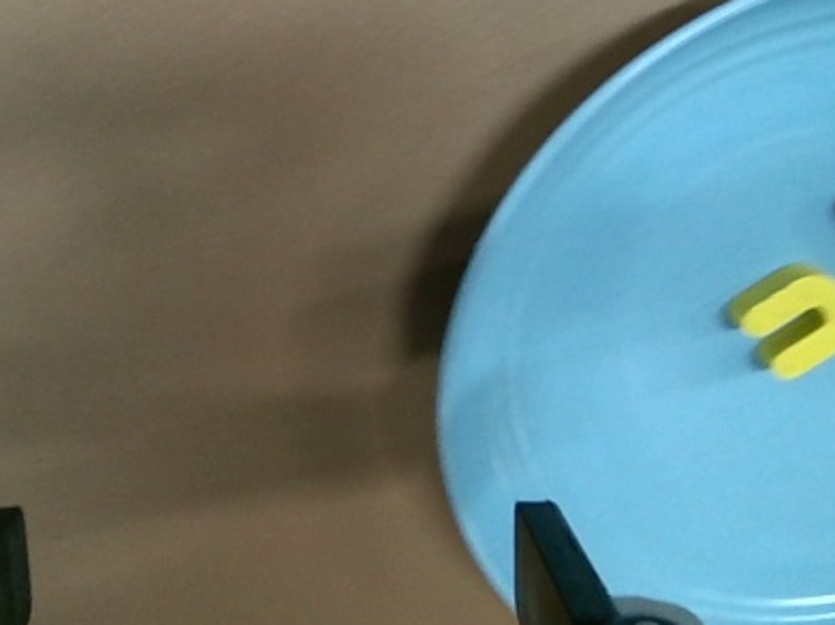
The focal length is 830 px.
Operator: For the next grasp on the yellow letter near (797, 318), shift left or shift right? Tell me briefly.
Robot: Should be right.
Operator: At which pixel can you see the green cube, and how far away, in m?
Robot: The camera can't see the green cube from here.
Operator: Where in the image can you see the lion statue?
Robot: I don't see the lion statue anywhere in the frame.
